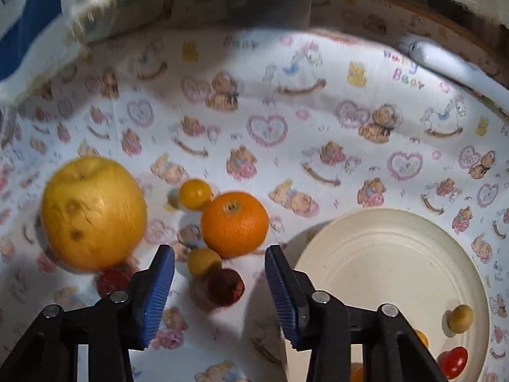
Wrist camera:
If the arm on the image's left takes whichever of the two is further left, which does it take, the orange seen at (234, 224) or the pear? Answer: the pear
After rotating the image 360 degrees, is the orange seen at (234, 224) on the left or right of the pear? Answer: right
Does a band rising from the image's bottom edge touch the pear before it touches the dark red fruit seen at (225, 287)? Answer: no
